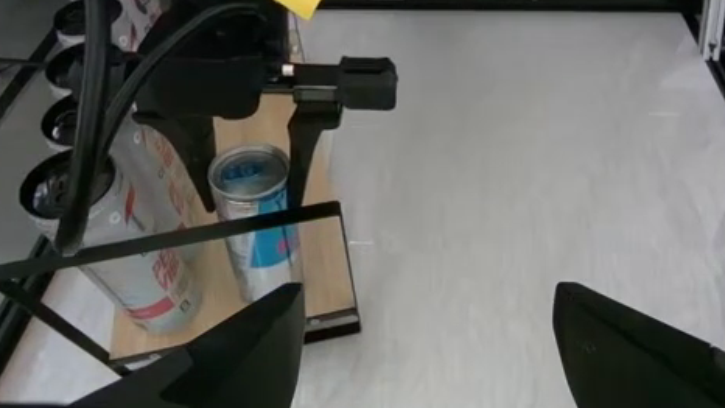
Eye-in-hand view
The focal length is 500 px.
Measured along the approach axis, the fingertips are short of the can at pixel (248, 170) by 21.7 cm.
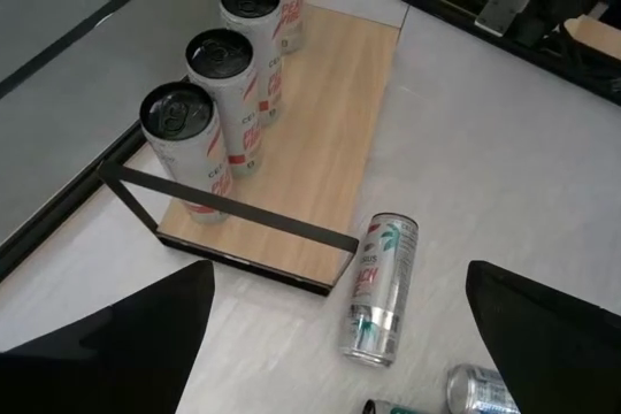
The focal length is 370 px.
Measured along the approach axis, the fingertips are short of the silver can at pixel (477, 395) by 17.1 cm.
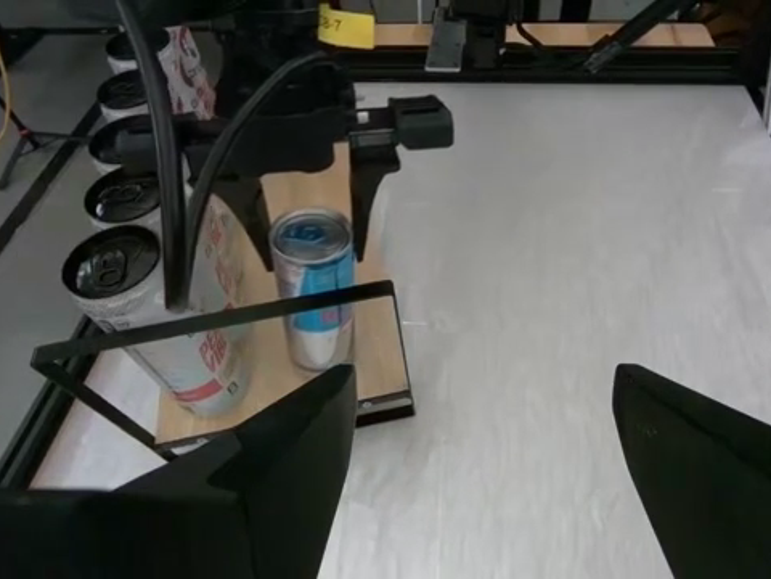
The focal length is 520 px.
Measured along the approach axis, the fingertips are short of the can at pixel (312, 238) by 22.2 cm.
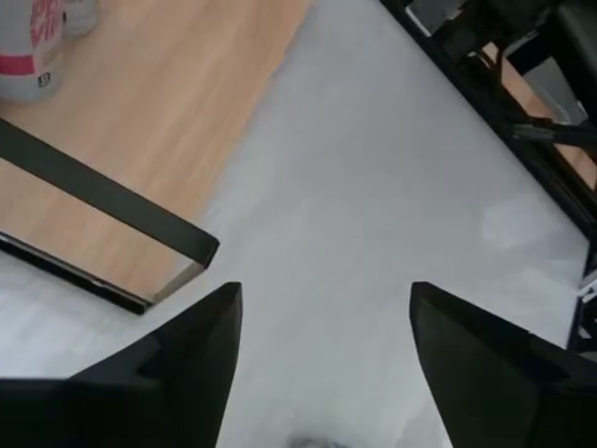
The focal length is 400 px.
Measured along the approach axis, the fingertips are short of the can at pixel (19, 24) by 12.0 cm.
